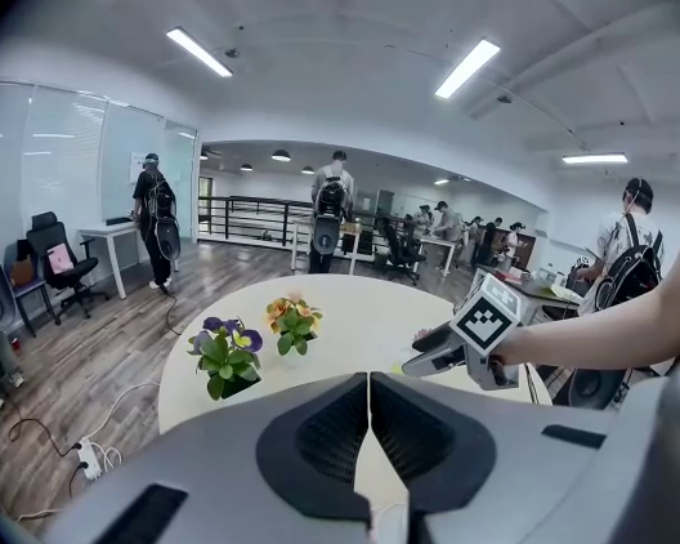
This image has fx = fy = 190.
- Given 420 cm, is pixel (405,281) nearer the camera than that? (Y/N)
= Y
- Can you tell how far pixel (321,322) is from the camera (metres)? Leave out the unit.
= 0.545
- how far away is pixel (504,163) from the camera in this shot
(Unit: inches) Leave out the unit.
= 113.9
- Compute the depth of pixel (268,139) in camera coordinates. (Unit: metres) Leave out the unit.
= 3.176
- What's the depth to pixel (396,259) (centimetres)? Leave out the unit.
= 300.3
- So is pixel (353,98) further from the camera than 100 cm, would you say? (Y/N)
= Y
